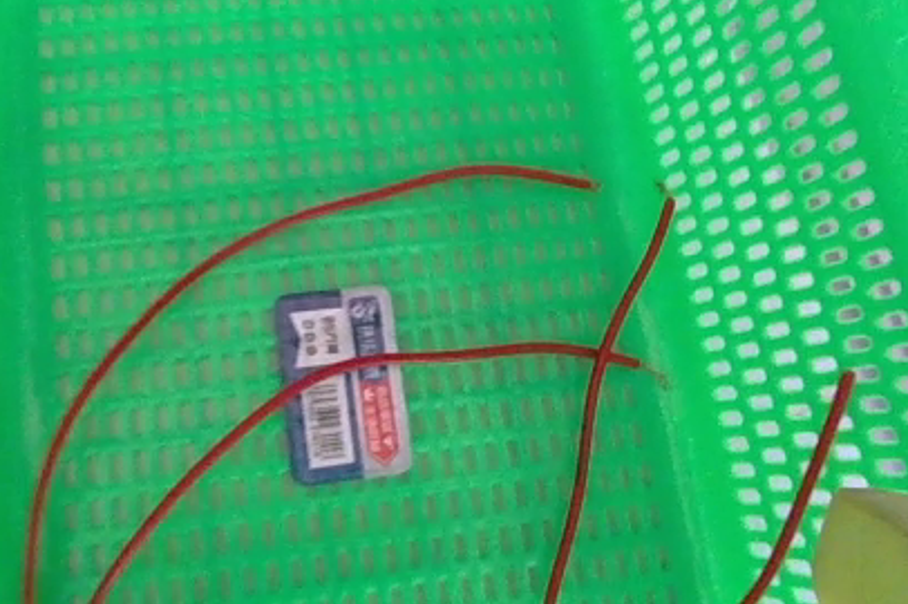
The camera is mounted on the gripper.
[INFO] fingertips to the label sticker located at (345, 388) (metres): 0.161
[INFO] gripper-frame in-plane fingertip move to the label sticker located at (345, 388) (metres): left 0.010, down 0.086
